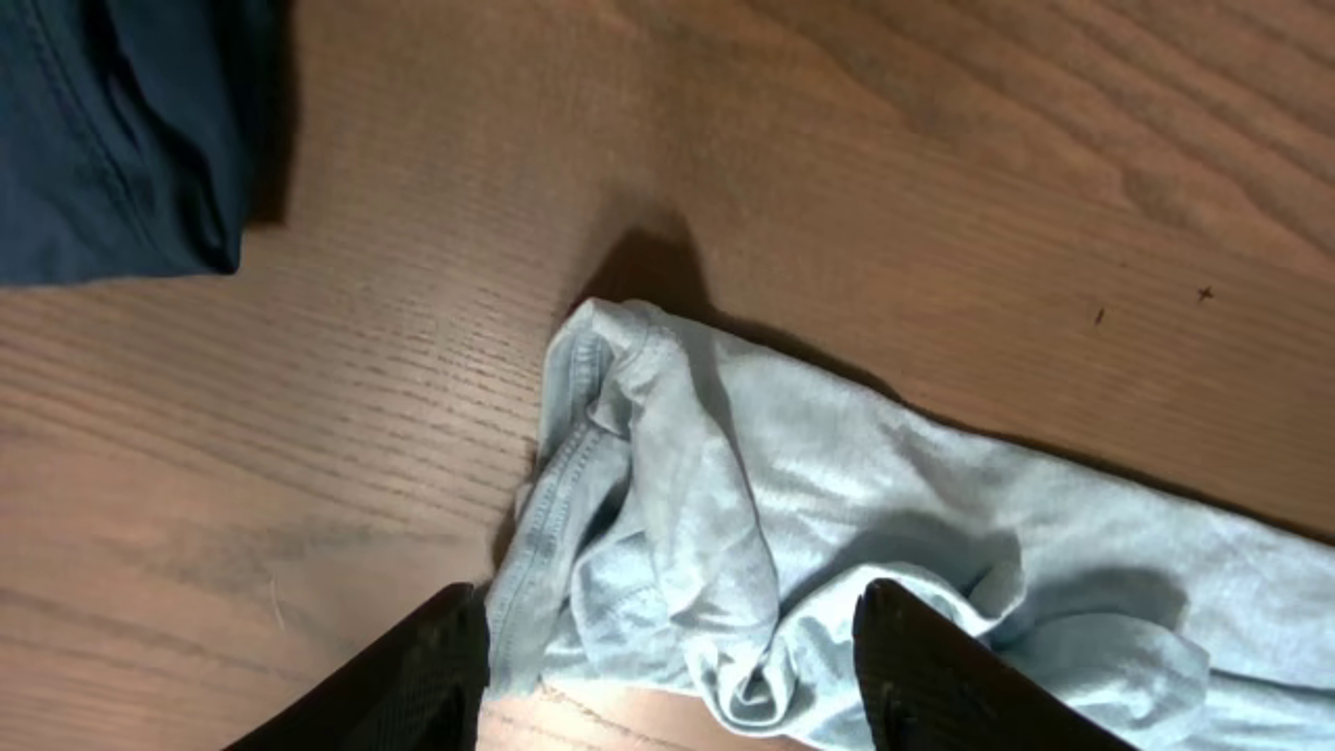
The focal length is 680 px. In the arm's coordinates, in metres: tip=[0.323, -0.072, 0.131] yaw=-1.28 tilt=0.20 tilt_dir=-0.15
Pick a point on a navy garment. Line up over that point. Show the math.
Navy garment: at (136, 76)
Going straight down, the gripper lands at: (637, 386)
Gap right in the image ≈ -0.124 m
Gap up in the image ≈ 0.084 m
Image right, in the arm's axes = (cos(yaw), sin(yaw)) = (cos(-1.28), sin(-1.28)) = (0.287, -0.958)
Image up, in the arm's axes = (-sin(yaw), cos(yaw)) = (0.958, 0.287)
Move = gap right * image right + gap up * image up = -0.124 * (0.287, -0.958) + 0.084 * (0.958, 0.287) = (0.045, 0.143) m
Goal = tip + move = (0.323, -0.072) + (0.045, 0.143) = (0.368, 0.071) m
Length of the move = sqrt(0.045^2 + 0.143^2) = 0.150 m
Lined up already (within 0.02 m)? 0.150 >= 0.02, so no
